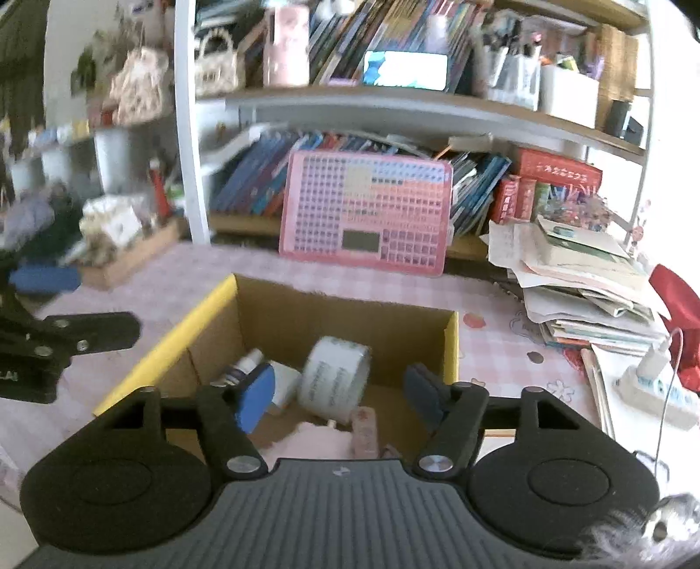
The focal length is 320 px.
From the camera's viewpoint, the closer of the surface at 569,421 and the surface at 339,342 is the surface at 569,421.
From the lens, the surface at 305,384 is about 28.5 centimeters away.
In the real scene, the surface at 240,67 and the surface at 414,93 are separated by 34.5 centimeters, point to point.
